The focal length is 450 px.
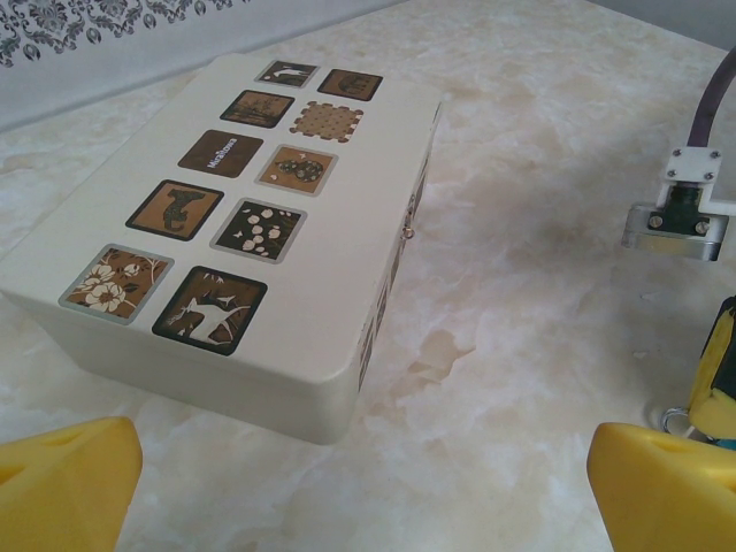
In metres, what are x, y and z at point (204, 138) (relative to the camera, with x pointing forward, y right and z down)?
(0.278, -0.096, -0.087)

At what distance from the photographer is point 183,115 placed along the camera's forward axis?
0.293 metres

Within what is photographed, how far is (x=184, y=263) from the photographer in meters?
0.216

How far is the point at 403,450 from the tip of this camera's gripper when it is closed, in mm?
165

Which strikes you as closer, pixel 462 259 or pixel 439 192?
pixel 462 259

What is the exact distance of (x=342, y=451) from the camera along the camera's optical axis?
0.805 feet

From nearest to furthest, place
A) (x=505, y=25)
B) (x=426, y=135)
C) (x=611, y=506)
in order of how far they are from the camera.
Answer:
(x=611, y=506) → (x=426, y=135) → (x=505, y=25)

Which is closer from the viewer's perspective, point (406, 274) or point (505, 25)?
point (406, 274)

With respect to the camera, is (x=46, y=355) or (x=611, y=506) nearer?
(x=611, y=506)

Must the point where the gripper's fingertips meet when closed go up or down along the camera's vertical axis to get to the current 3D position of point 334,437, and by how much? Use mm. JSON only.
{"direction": "down", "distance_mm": 49}

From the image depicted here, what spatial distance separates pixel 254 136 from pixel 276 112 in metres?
0.029

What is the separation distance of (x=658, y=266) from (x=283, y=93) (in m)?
0.299

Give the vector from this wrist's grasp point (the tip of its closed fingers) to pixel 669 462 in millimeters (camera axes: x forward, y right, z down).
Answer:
(-21, 49, -5)

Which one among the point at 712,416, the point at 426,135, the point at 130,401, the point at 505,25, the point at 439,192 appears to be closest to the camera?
the point at 712,416

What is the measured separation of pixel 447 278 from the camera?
0.321 metres

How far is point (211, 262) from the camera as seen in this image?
217 mm

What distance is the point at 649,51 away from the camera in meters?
0.552

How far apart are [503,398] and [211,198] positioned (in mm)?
201

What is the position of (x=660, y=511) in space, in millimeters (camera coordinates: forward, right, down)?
(74, 49, 38)

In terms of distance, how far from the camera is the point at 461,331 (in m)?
0.294

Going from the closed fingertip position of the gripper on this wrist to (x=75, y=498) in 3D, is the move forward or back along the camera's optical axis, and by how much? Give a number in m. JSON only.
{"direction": "back", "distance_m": 0.019}

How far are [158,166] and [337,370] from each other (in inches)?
6.60

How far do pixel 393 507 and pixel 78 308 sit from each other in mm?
177

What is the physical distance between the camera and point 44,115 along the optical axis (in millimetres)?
460

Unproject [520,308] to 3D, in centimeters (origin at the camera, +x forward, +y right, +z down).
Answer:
(30.6, 10.8, 2.0)

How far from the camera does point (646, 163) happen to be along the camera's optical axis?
0.409 m

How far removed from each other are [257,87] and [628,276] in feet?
0.977
